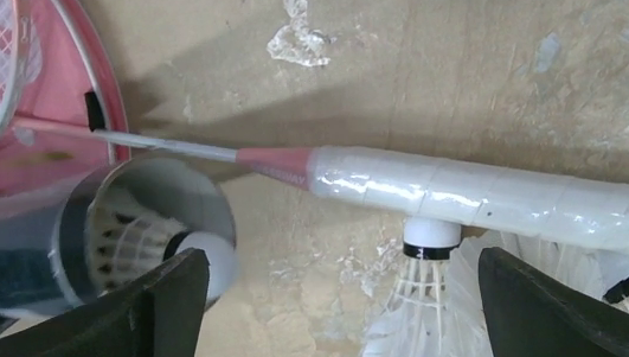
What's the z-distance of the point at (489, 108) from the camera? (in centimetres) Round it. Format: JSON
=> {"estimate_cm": 22}
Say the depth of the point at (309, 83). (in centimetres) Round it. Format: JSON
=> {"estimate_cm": 26}
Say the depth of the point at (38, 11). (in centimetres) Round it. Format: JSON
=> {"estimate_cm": 29}
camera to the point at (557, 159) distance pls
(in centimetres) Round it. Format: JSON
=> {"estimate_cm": 21}
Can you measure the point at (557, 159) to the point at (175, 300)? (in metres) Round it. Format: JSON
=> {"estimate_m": 0.17}
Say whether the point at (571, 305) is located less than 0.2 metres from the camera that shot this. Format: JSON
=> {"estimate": true}
